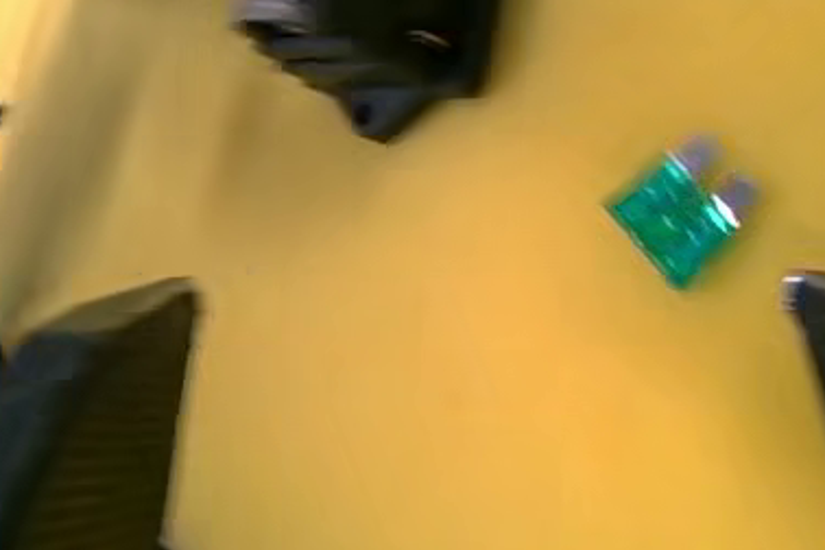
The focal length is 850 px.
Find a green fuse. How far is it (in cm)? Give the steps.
Pixel: (679, 223)
Edge pixels: (655, 169), (722, 247)
Apparent size = sqrt((722 - 655)**2 + (247 - 169)**2) = 103 px
True size ~ 1.5 cm
Depth = focal length * true size / apparent size = 850 * 1.5 / 103 = 12.4 cm
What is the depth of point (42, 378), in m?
0.069
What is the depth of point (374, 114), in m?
0.170
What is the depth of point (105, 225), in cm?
25.9
